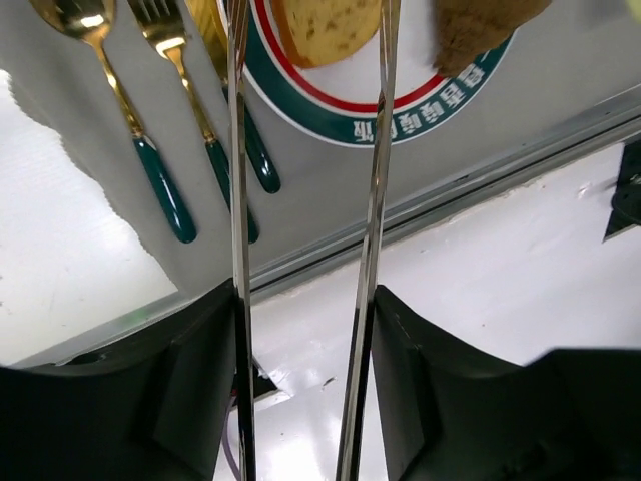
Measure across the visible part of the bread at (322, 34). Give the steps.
True size ≈ 5.6 cm
Edge pixels: (279, 34), (373, 34)
Size in pixels = 373 − 279 = 94 px
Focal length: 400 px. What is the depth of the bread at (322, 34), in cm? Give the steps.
Distance = focal length × true size ÷ size in pixels = 400 × 5.6 ÷ 94 = 23.8 cm
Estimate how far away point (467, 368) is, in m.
0.068
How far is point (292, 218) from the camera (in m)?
0.311
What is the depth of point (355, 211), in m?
0.326
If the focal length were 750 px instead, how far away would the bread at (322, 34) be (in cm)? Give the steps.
Distance = focal length × true size ÷ size in pixels = 750 × 5.6 ÷ 94 = 44.7 cm
